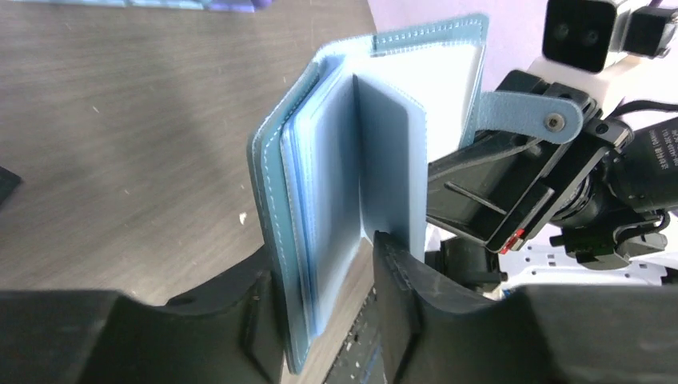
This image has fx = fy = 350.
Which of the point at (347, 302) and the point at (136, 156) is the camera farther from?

The point at (347, 302).

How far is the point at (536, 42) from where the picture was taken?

60.1 centimeters.

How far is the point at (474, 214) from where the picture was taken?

20.9 centimeters.

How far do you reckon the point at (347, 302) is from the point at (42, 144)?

32.5 centimeters.

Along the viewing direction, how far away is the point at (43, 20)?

19.4 centimeters.

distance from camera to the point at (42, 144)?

18.3 centimeters.

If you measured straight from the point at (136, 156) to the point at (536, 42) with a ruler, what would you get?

65.4 centimeters.

